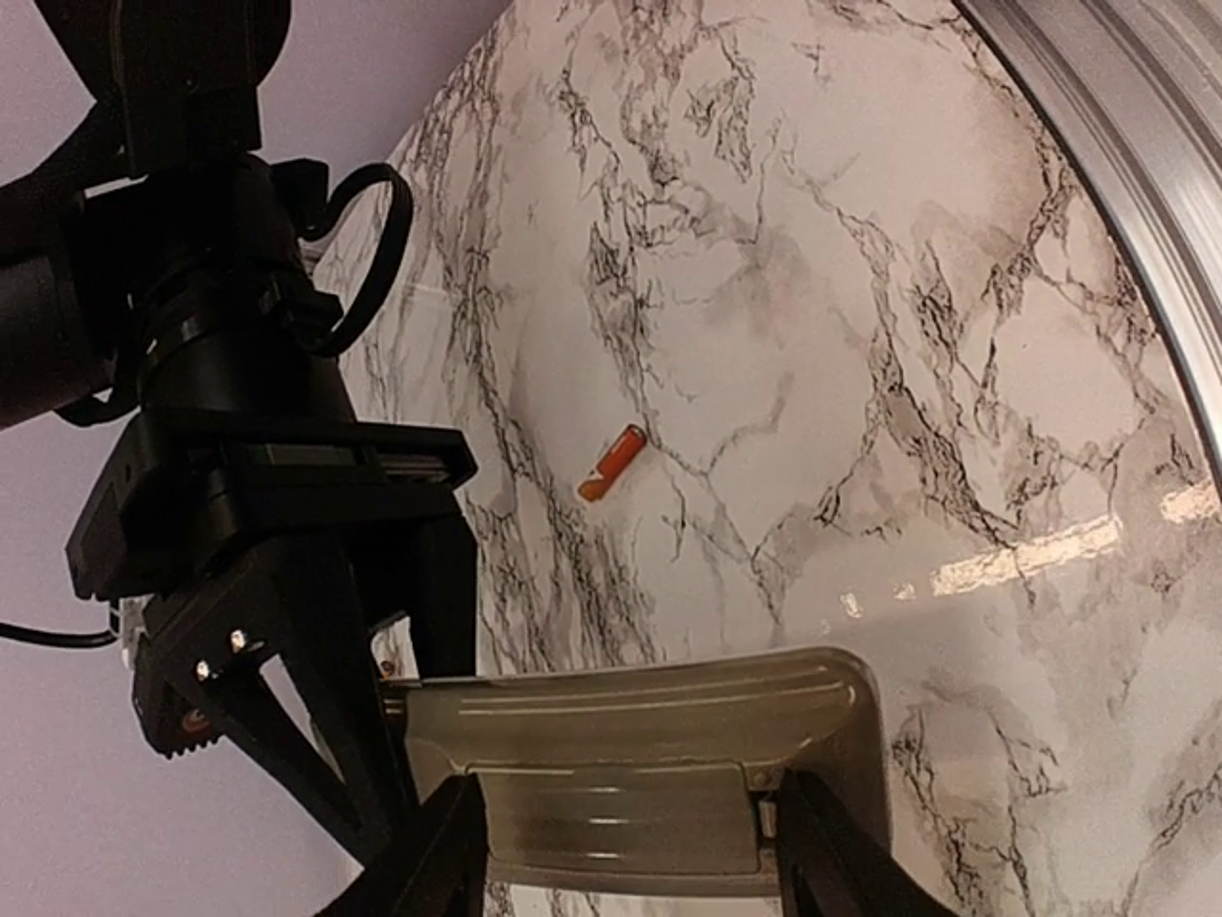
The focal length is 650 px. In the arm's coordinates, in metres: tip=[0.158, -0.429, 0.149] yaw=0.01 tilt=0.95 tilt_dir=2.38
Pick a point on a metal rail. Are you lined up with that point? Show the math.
Metal rail: pixel (1127, 172)
Going straight down, the gripper lands at: (675, 791)
Gap right in the picture ≈ 0.096 m
Gap up in the picture ≈ 0.153 m
Picture right, in the arm's axes = (cos(yaw), sin(yaw)) = (cos(0.01), sin(0.01)) = (1.000, 0.010)
Picture up, in the arm's axes = (-sin(yaw), cos(yaw)) = (-0.010, 1.000)
Move = gap right * picture right + gap up * picture up = 0.096 * (1.000, 0.010) + 0.153 * (-0.010, 1.000) = (0.094, 0.154) m
New position = tip + move = (0.158, -0.429) + (0.094, 0.154) = (0.252, -0.275) m
Length of the move = sqrt(0.094^2 + 0.154^2) = 0.180 m
Lined up (within 0.02 m)? 0.180 >= 0.02, so no
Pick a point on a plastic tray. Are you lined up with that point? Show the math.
Plastic tray: pixel (631, 717)
Going straight down, the gripper lands at: (675, 791)
Gap right in the picture ≈ -0.007 m
Gap up in the picture ≈ 0.014 m
Picture right, in the arm's axes = (cos(yaw), sin(yaw)) = (cos(0.01), sin(0.01)) = (1.000, 0.010)
Picture up, in the arm's axes = (-sin(yaw), cos(yaw)) = (-0.010, 1.000)
Move = gap right * picture right + gap up * picture up = -0.007 * (1.000, 0.010) + 0.014 * (-0.010, 1.000) = (-0.007, 0.014) m
New position = tip + move = (0.158, -0.429) + (-0.007, 0.014) = (0.151, -0.415) m
Length of the move = sqrt((-0.007)^2 + 0.014^2) = 0.016 m
Lined up (within 0.02 m)? 0.016 < 0.02, so yes
